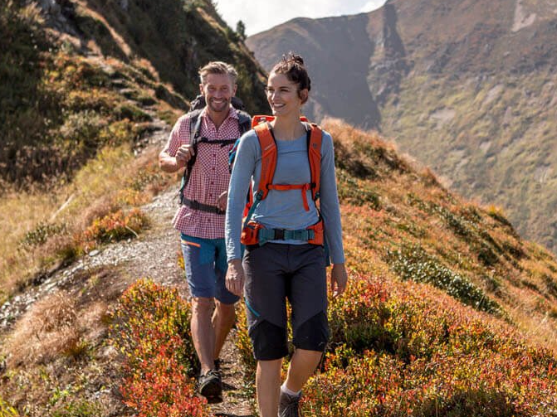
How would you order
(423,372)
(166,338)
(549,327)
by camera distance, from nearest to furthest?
(423,372) → (166,338) → (549,327)

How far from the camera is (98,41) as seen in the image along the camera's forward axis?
82.8 ft

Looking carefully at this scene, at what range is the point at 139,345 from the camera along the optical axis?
6.28m

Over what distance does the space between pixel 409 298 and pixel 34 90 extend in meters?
16.2

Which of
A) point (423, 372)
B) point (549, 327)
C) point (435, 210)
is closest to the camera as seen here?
point (423, 372)

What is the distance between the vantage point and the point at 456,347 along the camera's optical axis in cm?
564

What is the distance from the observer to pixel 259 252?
14.1 ft

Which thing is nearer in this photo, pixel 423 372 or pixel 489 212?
pixel 423 372

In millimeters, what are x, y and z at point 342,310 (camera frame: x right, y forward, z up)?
(623, 6094, -987)

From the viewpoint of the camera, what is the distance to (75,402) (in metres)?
6.00

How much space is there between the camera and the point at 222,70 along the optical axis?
19.4 feet

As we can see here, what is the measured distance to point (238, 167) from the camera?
14.3 ft

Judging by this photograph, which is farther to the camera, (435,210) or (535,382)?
(435,210)

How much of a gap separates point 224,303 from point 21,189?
12.2 meters

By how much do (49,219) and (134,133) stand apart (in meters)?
4.83

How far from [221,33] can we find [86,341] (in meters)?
41.9

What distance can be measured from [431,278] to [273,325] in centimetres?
696

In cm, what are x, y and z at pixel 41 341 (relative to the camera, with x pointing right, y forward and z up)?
(-252, 740, -146)

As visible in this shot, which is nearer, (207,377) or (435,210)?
(207,377)

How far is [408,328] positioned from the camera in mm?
5956

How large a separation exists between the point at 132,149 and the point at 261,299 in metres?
13.3

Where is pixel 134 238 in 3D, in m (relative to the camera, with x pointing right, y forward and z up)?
(-2.22, 10.56, -0.48)

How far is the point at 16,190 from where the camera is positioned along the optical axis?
53.9ft
